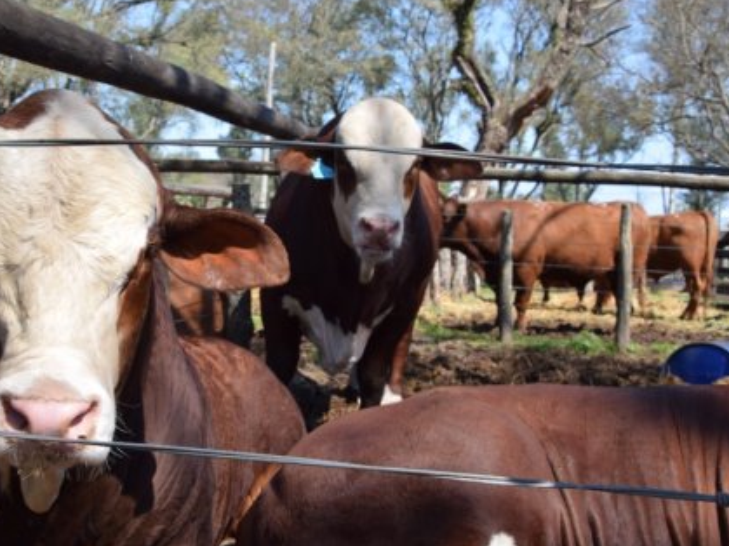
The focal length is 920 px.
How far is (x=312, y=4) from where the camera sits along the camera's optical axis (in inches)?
1491

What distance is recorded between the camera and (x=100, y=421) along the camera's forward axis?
1720mm

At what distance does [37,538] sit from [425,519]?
972mm

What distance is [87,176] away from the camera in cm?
202

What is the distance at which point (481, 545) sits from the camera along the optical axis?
7.81 ft

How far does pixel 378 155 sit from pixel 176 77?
198 centimetres

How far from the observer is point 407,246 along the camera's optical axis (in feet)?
18.6

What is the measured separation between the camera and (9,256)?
1.88 metres

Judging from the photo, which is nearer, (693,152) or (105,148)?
(105,148)

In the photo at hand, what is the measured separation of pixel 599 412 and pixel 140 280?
140 cm

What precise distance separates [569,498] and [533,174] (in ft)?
12.9

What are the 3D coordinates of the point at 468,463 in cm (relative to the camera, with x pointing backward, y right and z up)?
(-252, 28, -52)

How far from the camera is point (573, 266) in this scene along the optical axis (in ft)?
50.3

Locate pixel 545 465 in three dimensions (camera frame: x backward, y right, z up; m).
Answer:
(-2.58, 0.50, -0.54)

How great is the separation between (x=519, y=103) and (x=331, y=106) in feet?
82.4

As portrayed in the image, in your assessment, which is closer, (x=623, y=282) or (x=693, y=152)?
(x=623, y=282)

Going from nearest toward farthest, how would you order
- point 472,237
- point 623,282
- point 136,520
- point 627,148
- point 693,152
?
point 136,520
point 623,282
point 472,237
point 693,152
point 627,148

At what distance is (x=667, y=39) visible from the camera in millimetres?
27047

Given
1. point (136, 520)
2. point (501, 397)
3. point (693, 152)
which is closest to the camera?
point (136, 520)

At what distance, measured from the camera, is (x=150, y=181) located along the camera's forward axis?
2173 millimetres

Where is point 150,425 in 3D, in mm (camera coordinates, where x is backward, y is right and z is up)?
(-2440, -575, -409)

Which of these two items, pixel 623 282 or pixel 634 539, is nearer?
pixel 634 539

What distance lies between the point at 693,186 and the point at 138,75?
3578 millimetres
